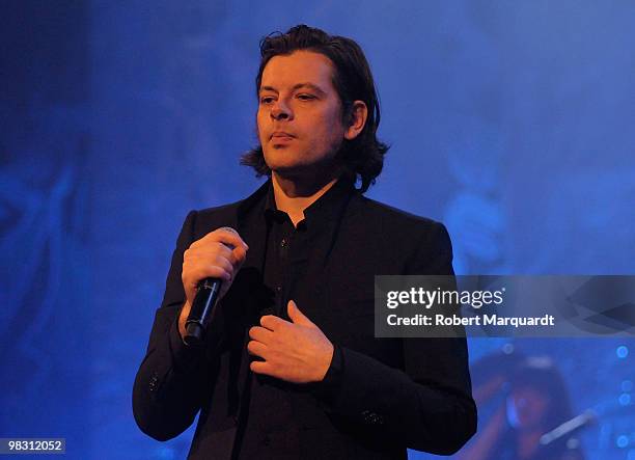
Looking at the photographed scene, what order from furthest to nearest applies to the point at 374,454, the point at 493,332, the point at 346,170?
the point at 493,332, the point at 346,170, the point at 374,454

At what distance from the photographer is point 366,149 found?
336 centimetres

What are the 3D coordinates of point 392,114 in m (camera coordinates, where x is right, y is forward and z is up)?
(0.20, 4.50, 0.31)

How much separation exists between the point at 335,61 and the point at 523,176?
4.27 ft

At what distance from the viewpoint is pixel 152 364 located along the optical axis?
108 inches

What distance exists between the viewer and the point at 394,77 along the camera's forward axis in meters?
4.53

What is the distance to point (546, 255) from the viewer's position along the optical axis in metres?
4.37

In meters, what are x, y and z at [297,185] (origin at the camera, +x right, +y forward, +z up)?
(-0.04, 3.11, 0.08)

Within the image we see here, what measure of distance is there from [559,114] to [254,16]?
892 mm

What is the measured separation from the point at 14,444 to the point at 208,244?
2.23 metres

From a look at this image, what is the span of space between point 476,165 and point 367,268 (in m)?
1.56

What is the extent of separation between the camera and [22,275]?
4.77 m

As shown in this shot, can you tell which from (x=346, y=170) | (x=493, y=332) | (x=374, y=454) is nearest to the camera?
(x=374, y=454)

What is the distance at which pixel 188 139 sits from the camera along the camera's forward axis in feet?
15.4

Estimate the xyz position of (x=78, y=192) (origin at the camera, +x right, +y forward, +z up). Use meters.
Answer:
(-0.67, 4.75, 0.10)

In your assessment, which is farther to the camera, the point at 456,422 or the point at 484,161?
the point at 484,161

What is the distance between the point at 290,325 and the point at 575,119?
2.06 meters

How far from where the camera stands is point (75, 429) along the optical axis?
4664 mm

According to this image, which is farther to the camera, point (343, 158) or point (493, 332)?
point (493, 332)

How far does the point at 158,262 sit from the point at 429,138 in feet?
2.73

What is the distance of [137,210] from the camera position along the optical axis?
185 inches

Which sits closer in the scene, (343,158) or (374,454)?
(374,454)

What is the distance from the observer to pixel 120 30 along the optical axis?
479 centimetres
